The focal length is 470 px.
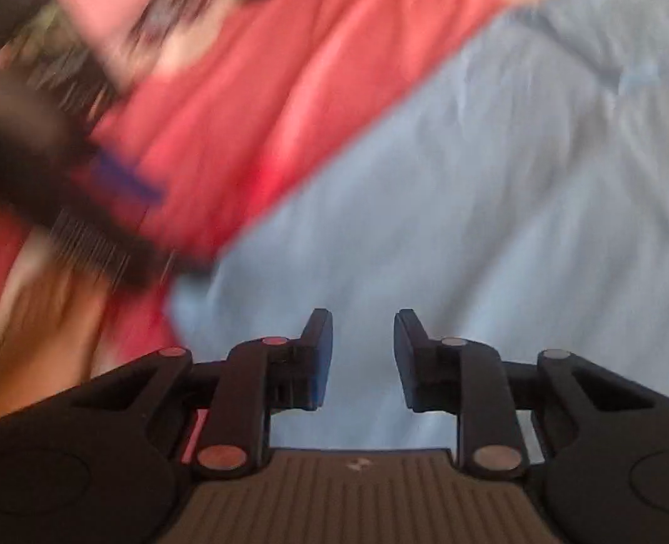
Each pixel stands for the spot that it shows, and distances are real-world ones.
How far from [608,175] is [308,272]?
0.586 feet

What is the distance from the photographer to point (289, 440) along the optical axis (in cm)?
20.6

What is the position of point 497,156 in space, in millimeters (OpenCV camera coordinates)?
(95, -66, 256)

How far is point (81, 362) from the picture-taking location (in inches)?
10.03

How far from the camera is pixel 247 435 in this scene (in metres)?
0.066

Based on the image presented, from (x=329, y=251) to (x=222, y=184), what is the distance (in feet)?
0.304

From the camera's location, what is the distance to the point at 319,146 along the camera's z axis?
290 mm

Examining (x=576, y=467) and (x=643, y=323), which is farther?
(x=643, y=323)

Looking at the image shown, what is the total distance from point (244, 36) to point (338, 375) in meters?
0.316

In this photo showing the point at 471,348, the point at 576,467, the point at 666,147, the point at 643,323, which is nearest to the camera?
the point at 576,467

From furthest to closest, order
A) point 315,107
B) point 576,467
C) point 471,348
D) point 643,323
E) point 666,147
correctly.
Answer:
point 315,107 → point 666,147 → point 643,323 → point 471,348 → point 576,467

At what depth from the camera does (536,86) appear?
0.276 meters

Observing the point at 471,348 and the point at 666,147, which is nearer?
the point at 471,348

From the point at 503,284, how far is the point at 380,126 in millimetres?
131

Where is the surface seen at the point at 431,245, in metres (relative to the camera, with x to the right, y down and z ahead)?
(0.050, -0.014, 0.238)

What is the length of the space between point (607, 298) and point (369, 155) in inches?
6.29

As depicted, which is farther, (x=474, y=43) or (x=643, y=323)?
(x=474, y=43)

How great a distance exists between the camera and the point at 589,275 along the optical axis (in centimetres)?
20.6

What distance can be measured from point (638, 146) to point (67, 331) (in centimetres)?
37.5

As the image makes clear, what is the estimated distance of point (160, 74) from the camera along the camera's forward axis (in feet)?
1.234

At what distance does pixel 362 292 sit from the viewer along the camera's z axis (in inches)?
9.22

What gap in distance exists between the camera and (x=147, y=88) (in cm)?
37.0

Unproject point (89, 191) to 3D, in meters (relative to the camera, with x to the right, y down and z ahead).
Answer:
(-0.117, -0.035, 0.197)
